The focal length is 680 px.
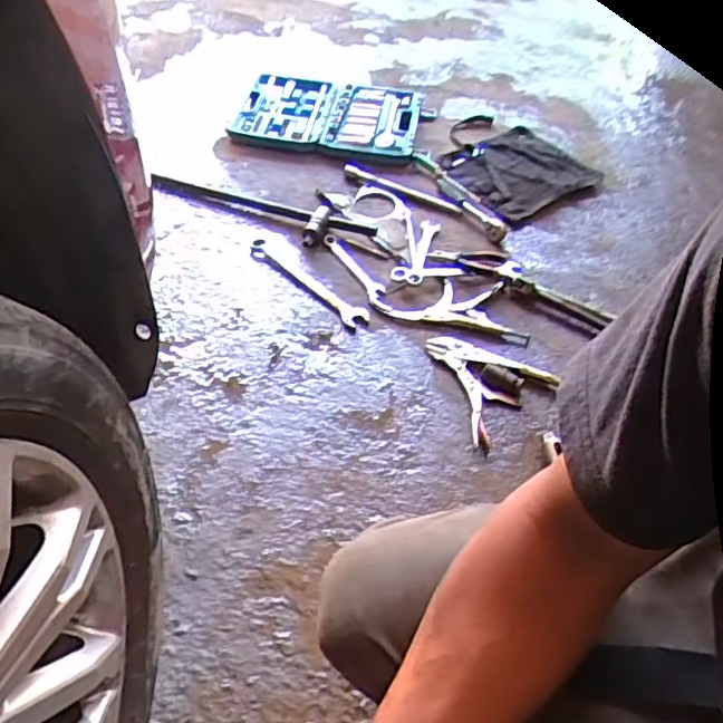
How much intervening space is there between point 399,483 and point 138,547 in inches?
16.88

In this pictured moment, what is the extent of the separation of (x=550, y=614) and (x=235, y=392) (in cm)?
67.8

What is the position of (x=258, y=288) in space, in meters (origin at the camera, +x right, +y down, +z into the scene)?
(-0.169, -0.120, 1.114)

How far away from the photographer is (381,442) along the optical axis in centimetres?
92.9

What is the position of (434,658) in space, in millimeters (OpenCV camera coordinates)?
(43, 175, 399)

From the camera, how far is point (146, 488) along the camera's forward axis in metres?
0.512

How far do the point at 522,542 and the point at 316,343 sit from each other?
2.300 ft

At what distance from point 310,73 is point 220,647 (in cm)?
132.9

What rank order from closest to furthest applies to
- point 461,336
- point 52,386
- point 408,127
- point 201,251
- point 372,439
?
1. point 52,386
2. point 372,439
3. point 461,336
4. point 201,251
5. point 408,127

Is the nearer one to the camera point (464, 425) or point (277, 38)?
point (464, 425)

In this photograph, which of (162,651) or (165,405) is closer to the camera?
(162,651)

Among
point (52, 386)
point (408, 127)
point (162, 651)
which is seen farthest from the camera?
point (408, 127)

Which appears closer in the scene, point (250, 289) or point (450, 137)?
point (250, 289)

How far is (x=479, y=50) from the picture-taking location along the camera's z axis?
1.622 m

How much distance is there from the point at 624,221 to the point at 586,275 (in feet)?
0.605

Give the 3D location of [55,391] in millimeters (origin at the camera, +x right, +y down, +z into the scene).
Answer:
(-166, 16, 369)

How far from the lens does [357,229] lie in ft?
3.943

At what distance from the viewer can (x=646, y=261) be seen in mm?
1174

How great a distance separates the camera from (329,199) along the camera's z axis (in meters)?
1.257

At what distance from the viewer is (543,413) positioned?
969mm

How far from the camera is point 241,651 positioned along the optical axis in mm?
744

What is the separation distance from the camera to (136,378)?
0.490 metres

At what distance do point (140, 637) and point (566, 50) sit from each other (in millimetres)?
1560
